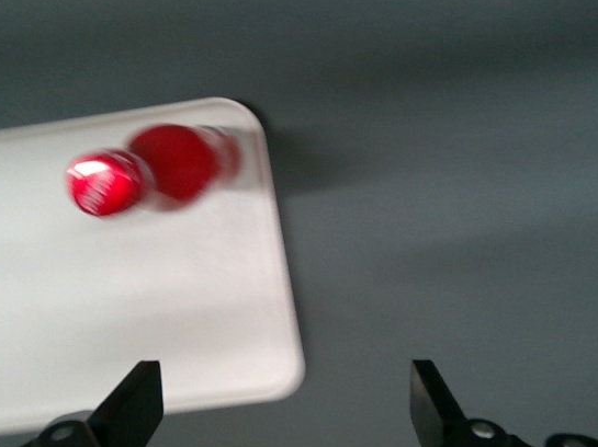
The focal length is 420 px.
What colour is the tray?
The tray is white.
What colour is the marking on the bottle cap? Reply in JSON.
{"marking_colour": "white"}
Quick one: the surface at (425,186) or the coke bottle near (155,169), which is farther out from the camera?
The surface at (425,186) is the farther one.
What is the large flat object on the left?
It is a tray with rounded corners.
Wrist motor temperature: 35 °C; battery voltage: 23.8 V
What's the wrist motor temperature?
The wrist motor temperature is 35 °C.
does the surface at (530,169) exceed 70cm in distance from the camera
no
